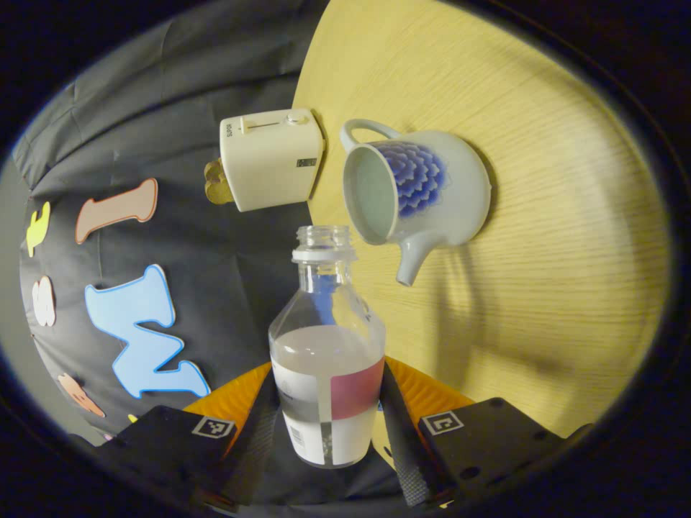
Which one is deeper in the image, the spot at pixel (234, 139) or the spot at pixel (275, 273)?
The spot at pixel (275, 273).
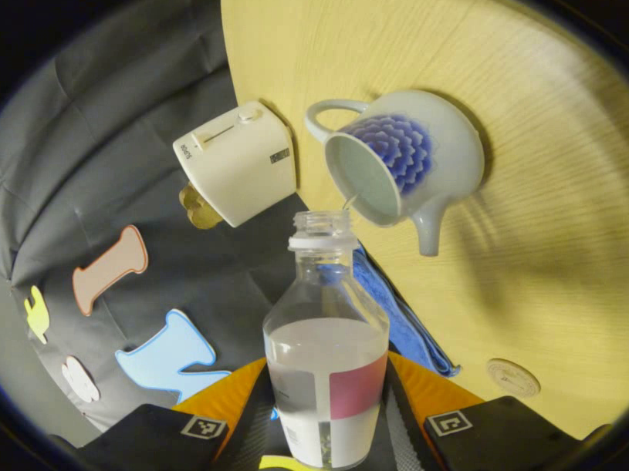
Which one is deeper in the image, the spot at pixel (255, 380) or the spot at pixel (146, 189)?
The spot at pixel (146, 189).
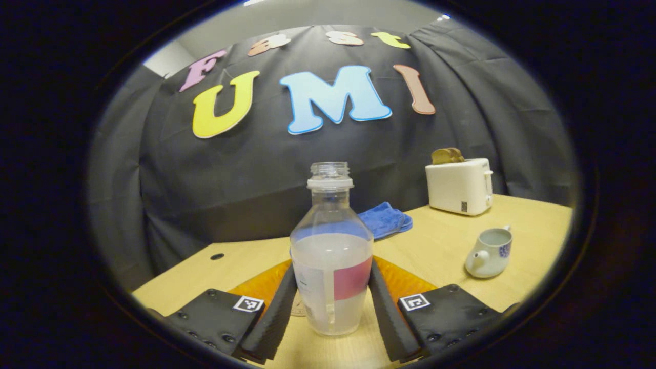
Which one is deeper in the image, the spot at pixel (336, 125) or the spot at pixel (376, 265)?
The spot at pixel (336, 125).
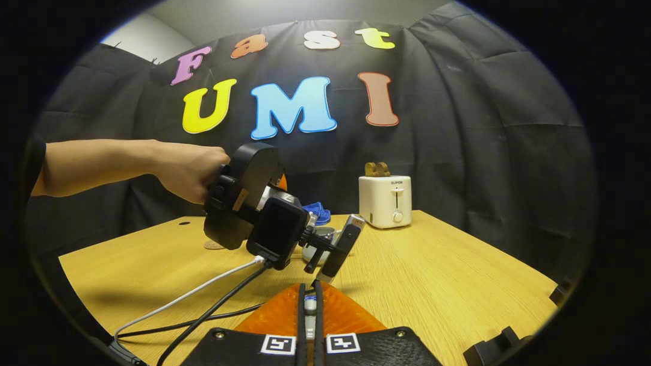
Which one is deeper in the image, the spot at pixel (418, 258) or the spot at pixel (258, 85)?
The spot at pixel (258, 85).
